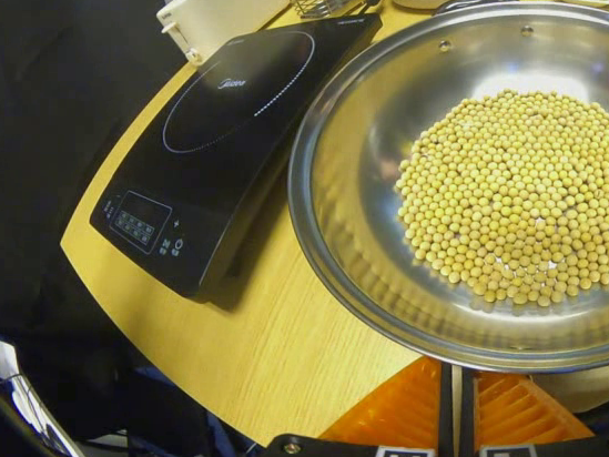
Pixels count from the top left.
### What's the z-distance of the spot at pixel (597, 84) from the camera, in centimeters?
15.3 centimeters, roughly.

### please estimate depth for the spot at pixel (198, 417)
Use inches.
Maybe 24.7 inches.

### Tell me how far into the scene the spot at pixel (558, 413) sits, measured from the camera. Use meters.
I'd estimate 0.072 meters.

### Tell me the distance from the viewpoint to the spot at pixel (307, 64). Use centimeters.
It's 30.9 centimeters away.

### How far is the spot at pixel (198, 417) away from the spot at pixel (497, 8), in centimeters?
About 84.4 centimeters apart.

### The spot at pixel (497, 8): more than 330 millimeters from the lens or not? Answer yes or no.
no

